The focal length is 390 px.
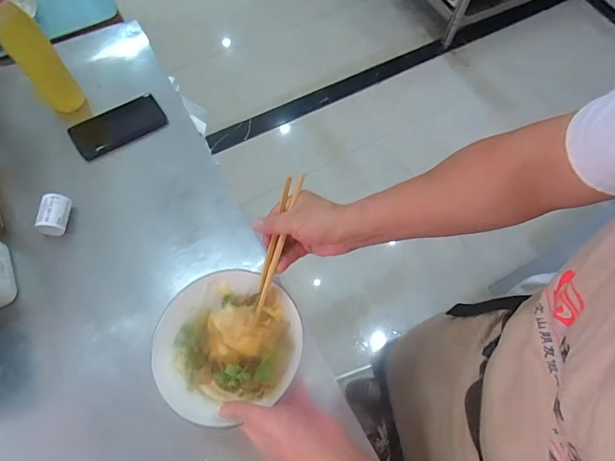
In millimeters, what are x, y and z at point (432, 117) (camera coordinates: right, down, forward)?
(619, -558, 1934)

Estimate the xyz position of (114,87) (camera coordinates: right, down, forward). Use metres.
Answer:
(-0.380, -0.280, 0.772)

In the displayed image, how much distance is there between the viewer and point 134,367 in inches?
23.43

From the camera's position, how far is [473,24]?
6.303 feet

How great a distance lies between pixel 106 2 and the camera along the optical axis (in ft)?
2.804

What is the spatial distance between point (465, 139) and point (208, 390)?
186.3 centimetres

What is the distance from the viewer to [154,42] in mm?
2460

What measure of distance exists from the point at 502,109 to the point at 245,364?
204.7 cm

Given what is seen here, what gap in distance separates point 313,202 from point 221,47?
2.166 metres

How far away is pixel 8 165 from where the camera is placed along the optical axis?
2.537 feet

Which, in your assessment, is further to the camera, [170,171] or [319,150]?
[319,150]

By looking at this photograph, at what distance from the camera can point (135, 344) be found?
61.2cm

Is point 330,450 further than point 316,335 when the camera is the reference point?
No

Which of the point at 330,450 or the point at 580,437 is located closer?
the point at 580,437

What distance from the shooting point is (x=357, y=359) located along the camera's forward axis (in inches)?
57.99

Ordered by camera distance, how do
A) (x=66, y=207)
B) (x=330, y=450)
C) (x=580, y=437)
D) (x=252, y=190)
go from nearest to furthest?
(x=580, y=437) → (x=330, y=450) → (x=66, y=207) → (x=252, y=190)

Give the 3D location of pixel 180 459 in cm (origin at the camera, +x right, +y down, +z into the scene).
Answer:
(-17.2, 31.1, 52.3)

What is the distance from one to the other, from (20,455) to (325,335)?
1.062 metres

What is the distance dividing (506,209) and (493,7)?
199.2cm

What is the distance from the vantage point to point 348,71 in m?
2.320

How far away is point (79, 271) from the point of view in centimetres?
63.4

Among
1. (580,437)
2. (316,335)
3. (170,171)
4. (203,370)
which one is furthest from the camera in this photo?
(316,335)

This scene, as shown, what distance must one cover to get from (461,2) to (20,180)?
192.1 centimetres
